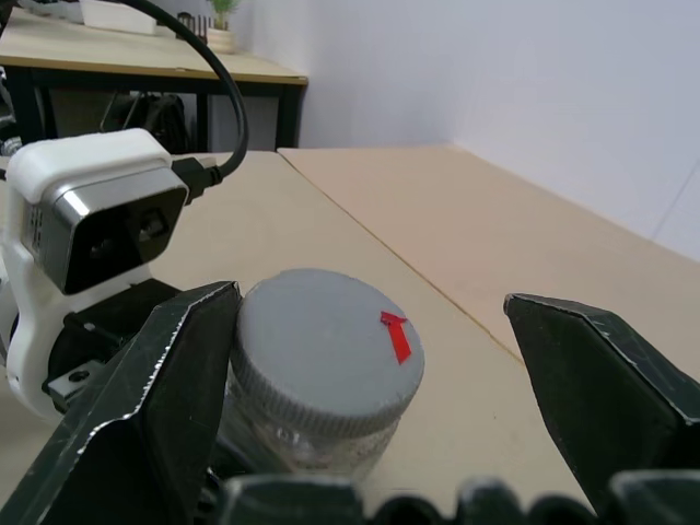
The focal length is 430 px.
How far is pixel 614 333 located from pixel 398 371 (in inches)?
1.62

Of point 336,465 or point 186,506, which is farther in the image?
point 336,465

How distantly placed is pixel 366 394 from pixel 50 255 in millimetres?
102

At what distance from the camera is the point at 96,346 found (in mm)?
148

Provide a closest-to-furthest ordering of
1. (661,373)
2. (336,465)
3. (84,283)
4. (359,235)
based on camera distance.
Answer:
(661,373) < (336,465) < (84,283) < (359,235)

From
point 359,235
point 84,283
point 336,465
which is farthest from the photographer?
point 359,235

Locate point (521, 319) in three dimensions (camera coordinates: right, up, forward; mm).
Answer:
(39, -13, 95)

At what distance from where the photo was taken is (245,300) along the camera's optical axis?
0.334ft

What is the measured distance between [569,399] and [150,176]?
0.129 meters

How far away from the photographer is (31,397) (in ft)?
0.484

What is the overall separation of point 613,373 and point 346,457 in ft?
0.173

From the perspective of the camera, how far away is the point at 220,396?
88 millimetres

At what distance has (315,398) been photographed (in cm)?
8.2

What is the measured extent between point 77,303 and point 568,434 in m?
0.151

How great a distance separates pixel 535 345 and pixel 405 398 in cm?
3.0

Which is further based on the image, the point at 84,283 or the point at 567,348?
the point at 84,283

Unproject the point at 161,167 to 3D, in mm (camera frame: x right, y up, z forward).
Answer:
(-60, 31, 142)

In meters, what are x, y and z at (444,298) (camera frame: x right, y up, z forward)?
(0.094, -0.034, 0.400)

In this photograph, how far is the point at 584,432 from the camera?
74 millimetres

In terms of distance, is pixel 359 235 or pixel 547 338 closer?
pixel 547 338

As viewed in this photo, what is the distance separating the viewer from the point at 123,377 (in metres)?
0.061

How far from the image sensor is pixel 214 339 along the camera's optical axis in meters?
0.086

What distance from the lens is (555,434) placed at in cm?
8.4
